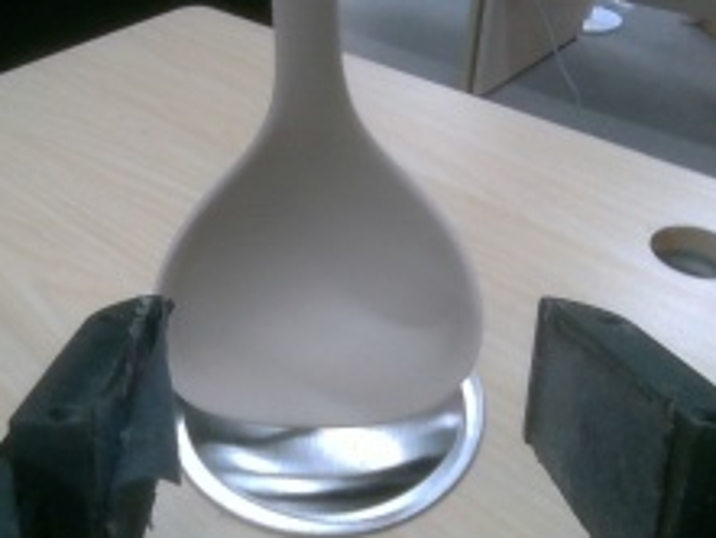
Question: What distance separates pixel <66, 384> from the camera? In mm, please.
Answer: 72 mm

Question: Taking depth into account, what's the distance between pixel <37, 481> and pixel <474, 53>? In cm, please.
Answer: 217.9 cm

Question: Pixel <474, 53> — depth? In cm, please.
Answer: 211.5 cm

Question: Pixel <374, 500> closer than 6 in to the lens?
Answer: no

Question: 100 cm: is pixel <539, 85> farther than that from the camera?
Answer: yes

